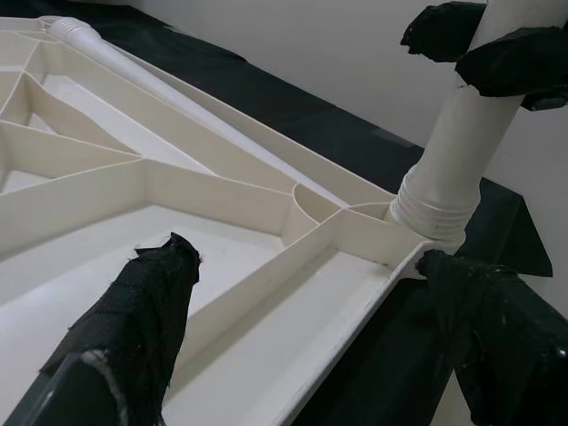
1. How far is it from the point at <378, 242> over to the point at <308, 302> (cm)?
7.7 cm
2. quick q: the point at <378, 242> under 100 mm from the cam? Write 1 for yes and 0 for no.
0
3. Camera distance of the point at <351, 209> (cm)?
27.0 cm
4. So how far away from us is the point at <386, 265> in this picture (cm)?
27.8 cm
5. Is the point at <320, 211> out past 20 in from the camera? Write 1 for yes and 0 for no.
0
